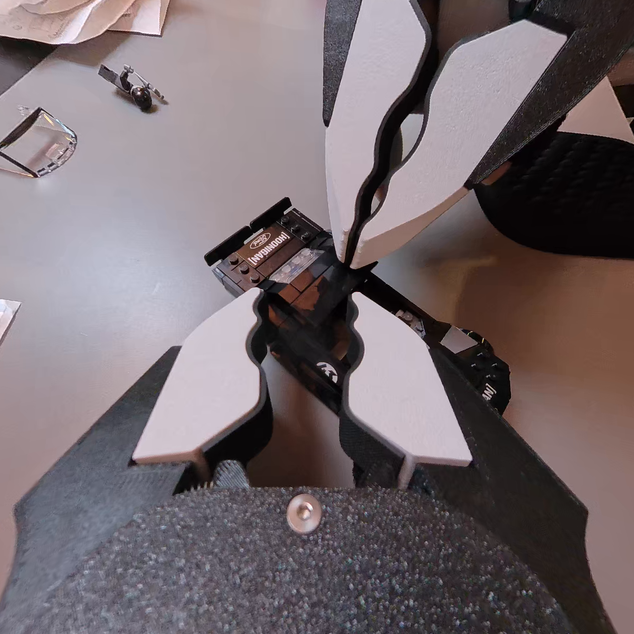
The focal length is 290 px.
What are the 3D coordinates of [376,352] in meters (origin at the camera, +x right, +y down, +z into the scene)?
(0.019, 0.011, 0.092)

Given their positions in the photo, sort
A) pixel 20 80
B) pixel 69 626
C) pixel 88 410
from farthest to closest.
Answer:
pixel 20 80, pixel 88 410, pixel 69 626

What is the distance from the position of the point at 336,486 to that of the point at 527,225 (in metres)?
0.222

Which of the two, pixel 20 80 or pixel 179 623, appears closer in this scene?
pixel 179 623

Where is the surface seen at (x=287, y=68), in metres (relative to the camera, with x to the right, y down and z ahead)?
(-0.030, -0.247, 0.284)

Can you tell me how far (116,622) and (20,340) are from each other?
0.552 feet

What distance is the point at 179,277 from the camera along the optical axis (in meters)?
0.173

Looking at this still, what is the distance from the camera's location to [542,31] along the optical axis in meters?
0.080

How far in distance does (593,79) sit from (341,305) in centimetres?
10.5

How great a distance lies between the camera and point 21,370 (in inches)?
5.46

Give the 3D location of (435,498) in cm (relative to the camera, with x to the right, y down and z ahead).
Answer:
(2.3, 3.5, 5.6)

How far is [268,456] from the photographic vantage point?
0.457 ft

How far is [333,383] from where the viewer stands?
13.8 centimetres

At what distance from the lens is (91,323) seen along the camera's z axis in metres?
0.154

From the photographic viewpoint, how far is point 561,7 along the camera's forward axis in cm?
7.7

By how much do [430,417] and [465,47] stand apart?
109 mm

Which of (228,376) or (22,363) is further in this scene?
(22,363)

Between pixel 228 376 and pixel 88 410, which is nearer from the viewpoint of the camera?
pixel 228 376

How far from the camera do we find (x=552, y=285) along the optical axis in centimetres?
21.1

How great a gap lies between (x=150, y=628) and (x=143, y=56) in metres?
0.385

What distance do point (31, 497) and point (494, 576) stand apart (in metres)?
0.169

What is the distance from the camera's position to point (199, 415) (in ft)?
0.227

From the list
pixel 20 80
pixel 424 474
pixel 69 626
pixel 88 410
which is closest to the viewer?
pixel 69 626
